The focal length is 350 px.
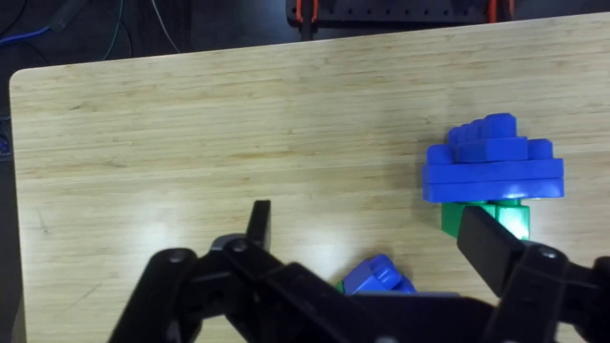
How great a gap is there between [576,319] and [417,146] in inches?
12.49

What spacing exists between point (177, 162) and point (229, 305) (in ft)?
1.189

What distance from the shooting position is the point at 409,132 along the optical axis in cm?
41.9

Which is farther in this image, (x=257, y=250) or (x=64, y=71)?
(x=64, y=71)

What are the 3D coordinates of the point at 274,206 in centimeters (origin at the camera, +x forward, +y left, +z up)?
(43.4, 3.9, -4.1)

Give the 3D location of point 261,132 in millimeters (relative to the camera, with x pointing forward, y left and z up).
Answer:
(435, 55, 51)

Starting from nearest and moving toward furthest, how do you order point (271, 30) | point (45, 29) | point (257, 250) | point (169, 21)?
1. point (257, 250)
2. point (271, 30)
3. point (169, 21)
4. point (45, 29)

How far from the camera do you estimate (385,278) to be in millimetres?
361

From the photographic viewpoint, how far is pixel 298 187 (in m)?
0.431

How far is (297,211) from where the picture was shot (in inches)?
16.98

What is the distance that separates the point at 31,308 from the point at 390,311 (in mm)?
567

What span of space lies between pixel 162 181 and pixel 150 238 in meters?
0.075

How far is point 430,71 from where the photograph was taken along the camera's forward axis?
1.363ft

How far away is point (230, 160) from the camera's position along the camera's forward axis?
43.9 cm

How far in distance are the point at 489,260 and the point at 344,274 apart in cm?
30.6

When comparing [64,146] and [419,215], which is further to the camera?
[64,146]

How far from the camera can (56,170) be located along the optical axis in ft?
1.517

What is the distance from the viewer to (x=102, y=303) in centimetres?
46.3

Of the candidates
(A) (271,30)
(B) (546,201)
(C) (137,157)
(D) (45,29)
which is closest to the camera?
(B) (546,201)

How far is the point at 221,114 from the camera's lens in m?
0.439

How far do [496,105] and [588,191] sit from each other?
0.468ft

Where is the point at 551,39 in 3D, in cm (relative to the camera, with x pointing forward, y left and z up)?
(40.3, -28.3, 15.4)

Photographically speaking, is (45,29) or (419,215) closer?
(419,215)
